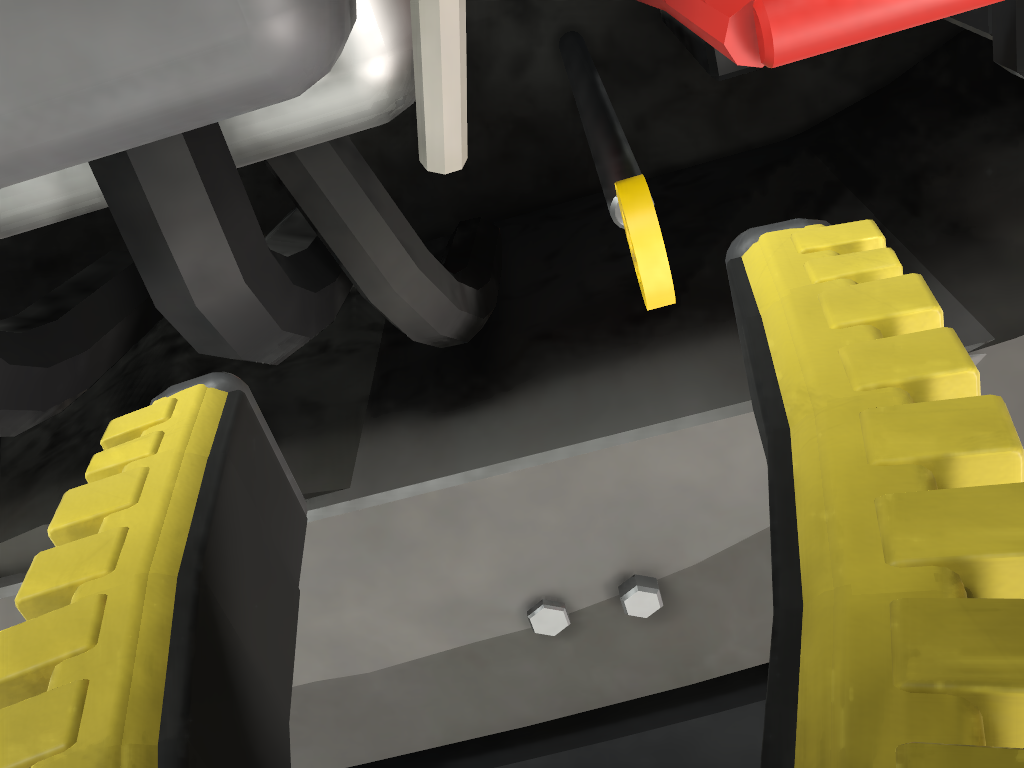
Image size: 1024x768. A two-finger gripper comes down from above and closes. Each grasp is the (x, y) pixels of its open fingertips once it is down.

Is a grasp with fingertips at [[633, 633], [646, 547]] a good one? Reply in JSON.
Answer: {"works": true}

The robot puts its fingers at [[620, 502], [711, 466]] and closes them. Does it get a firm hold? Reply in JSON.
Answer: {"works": false, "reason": "misses"}

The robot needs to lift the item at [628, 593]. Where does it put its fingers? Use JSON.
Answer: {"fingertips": [[591, 599], [687, 583]]}

